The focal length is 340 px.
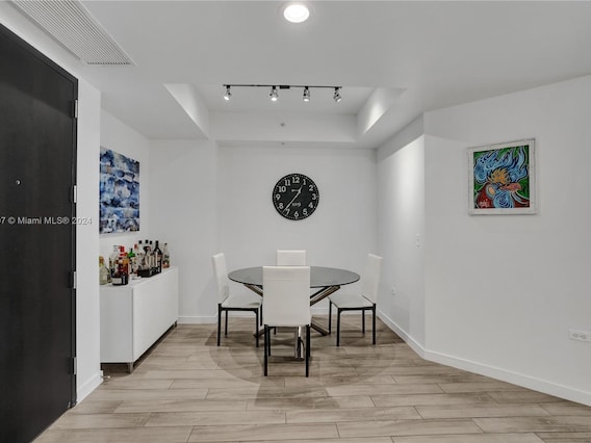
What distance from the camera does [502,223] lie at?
9.63 ft

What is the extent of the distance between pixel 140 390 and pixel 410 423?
6.63 feet

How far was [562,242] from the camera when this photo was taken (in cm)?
265

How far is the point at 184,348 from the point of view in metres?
3.52

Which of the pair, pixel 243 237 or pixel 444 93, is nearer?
pixel 444 93

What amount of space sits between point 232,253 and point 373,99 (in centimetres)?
270

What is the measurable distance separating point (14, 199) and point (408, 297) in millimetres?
3521

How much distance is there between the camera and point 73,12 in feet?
5.71

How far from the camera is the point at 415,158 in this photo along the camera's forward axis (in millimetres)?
3602

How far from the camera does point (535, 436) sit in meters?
2.15

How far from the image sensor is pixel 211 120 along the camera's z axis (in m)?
4.40

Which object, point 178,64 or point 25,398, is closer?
point 25,398

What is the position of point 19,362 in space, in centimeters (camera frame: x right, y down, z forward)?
(-157, 80, 191)

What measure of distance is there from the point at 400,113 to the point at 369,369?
2484 mm

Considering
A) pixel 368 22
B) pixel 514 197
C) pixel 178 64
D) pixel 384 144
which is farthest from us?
pixel 384 144

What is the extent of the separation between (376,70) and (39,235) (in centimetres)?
249

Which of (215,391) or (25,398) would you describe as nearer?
(25,398)

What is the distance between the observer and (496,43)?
82.4 inches

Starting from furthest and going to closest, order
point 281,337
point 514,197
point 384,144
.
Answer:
1. point 384,144
2. point 281,337
3. point 514,197

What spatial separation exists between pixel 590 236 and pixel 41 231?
12.4 feet

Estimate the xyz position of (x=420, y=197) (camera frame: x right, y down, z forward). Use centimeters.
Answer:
(127, -25, 346)

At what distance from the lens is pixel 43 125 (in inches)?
82.7

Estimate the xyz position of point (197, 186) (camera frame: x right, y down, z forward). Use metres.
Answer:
(-1.26, -0.45, 4.34)
